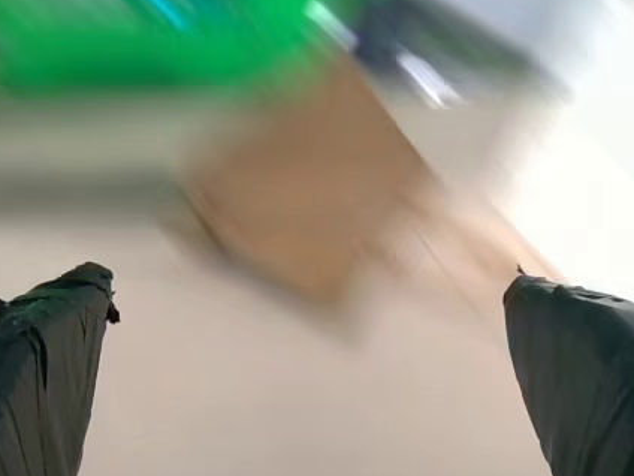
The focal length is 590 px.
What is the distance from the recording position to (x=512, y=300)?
10.5 centimetres

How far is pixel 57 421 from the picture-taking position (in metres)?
0.072

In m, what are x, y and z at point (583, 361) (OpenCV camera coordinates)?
(0.035, 0.016, 0.081)

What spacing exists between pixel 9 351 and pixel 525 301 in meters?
0.077

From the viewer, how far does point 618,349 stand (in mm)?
75

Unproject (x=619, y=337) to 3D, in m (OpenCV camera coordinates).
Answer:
(0.037, 0.012, 0.077)

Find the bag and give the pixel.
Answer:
(313, 180)

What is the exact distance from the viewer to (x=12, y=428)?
0.059 meters

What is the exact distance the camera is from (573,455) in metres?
0.082

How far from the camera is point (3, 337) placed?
0.216 feet

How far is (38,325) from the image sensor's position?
6.8 centimetres

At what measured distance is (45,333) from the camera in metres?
0.068

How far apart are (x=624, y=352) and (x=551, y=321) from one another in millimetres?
17
